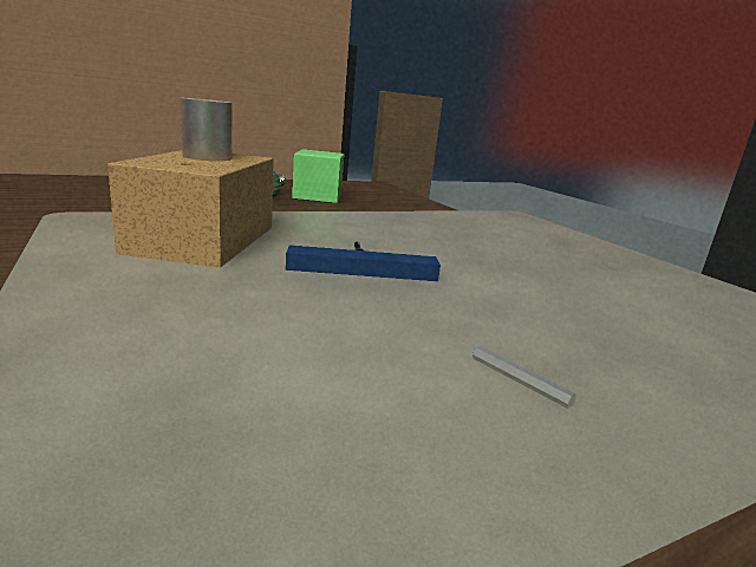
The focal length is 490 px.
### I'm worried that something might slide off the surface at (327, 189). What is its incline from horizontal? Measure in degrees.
90

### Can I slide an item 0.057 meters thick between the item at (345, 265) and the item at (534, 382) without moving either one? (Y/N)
Y

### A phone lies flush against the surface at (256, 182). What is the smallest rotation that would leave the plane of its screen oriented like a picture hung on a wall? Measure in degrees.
0

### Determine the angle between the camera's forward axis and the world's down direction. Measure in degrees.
70

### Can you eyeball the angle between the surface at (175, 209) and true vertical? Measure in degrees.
0

